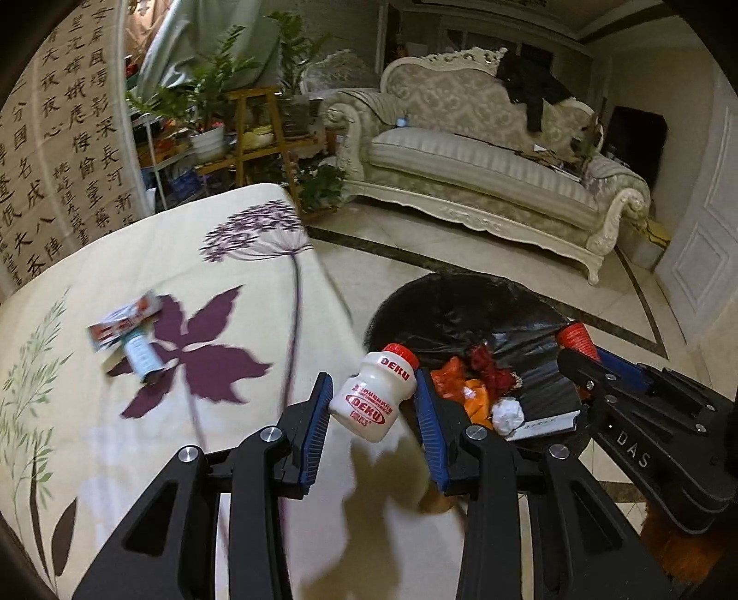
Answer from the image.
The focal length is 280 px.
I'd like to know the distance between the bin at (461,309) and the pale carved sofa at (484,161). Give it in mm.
1138 mm or so.
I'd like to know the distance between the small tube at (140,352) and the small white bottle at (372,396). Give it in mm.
166 mm or so.
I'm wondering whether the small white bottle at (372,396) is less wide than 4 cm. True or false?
True
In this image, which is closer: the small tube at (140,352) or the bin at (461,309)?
The small tube is closer to the camera.
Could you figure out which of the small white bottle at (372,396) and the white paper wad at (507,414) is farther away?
Looks like the white paper wad.
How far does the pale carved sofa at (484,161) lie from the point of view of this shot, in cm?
The depth is 116.0 cm.
